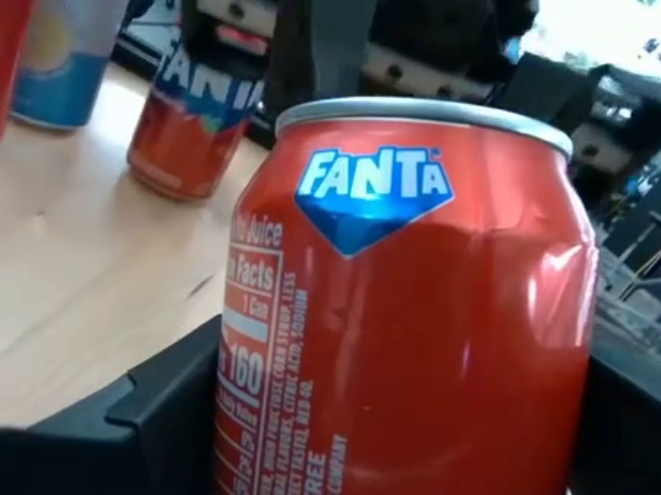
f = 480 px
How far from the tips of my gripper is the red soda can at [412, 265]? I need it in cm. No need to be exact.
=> 5
